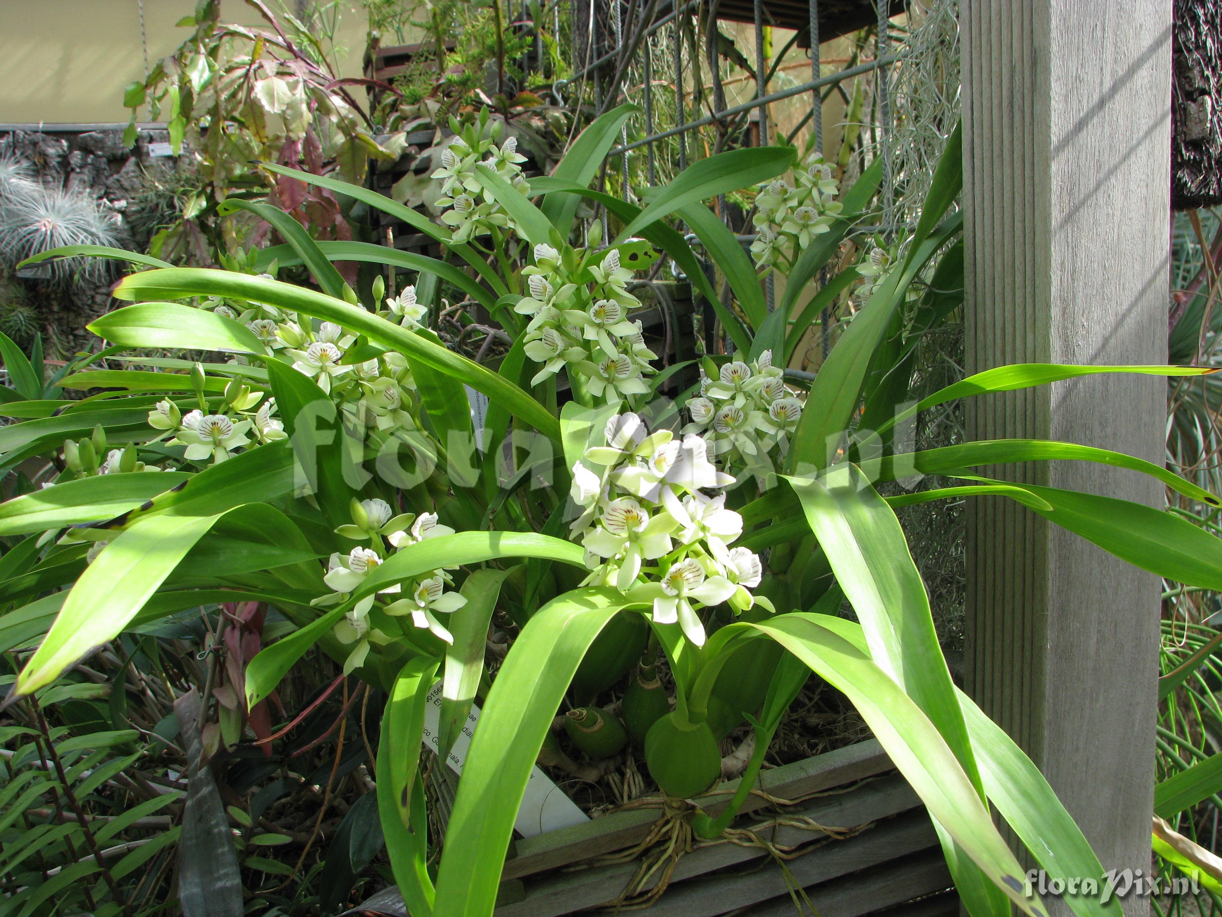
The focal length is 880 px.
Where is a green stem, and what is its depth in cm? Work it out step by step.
Location: (739, 793)
Edges: (704, 838), (771, 732)
Apparent size = sqrt((771 - 704)^2 + (838 - 732)^2) = 125 px
Real size: about 5.5 cm
Depth = focal length * real size / apparent size = 880 * 5.5 / 125 = 38.7 cm
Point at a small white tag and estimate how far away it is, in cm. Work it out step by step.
Location: (539, 787)
Edges: (424, 708), (570, 827)
Apparent size = sqrt((570 - 424)^2 + (827 - 708)^2) = 188 px
Real size: about 8.5 cm
Depth = focal length * real size / apparent size = 880 * 8.5 / 188 = 39.8 cm
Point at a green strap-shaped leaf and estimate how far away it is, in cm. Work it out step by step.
Location: (341, 315)
Edges: (125, 279), (554, 418)
Apparent size = sqrt((554 - 125)^2 + (418 - 279)^2) = 451 px
Real size: about 16.7 cm
Depth = focal length * real size / apparent size = 880 * 16.7 / 451 = 32.6 cm
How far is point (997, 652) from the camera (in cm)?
39.8
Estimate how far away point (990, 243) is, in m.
0.387
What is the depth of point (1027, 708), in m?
0.384
